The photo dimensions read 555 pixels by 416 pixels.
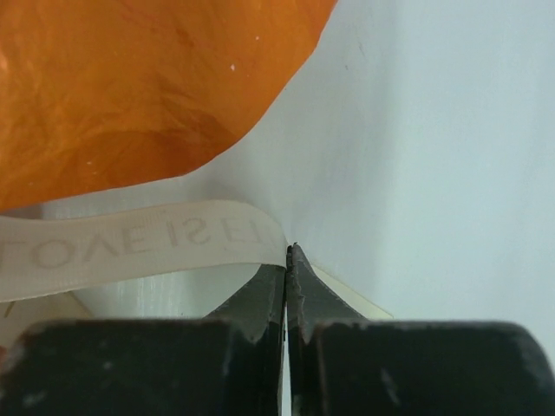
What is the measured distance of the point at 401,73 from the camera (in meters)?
0.17

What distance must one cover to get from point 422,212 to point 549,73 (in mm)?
122

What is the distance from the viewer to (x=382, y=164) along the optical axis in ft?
0.58

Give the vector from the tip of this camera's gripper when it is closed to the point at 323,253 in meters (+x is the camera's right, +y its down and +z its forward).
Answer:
(0.018, 0.003, 0.021)

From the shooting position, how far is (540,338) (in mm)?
253

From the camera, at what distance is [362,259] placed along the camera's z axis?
180 millimetres

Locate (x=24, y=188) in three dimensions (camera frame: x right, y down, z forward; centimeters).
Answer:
(-4.3, -0.3, 6.5)

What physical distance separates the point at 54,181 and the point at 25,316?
7.5 centimetres

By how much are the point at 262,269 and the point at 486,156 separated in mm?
158

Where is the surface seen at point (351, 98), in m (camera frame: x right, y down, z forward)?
(0.033, -0.048, 0.164)

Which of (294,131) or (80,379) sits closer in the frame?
(80,379)

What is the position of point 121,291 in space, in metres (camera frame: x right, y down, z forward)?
(-0.055, 0.030, 0.134)

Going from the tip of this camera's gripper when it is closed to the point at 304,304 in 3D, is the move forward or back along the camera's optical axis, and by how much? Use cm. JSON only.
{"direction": "back", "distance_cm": 6.3}

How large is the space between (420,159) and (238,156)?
9.5 centimetres

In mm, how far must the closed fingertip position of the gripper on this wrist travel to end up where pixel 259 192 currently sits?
26

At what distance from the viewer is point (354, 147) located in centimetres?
16.9

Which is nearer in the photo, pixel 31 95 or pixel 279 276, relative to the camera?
pixel 31 95

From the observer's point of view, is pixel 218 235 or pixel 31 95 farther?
pixel 218 235

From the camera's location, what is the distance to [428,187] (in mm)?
190

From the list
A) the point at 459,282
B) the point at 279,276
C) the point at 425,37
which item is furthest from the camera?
the point at 459,282

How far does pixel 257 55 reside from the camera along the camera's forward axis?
0.08m

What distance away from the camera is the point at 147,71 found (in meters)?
0.07

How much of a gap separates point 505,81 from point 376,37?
0.09 m

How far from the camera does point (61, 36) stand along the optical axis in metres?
0.06

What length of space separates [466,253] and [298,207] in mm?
112

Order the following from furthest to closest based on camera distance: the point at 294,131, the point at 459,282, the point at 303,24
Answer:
1. the point at 459,282
2. the point at 294,131
3. the point at 303,24

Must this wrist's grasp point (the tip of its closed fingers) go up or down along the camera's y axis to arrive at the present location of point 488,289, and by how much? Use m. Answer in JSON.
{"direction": "down", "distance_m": 0.032}
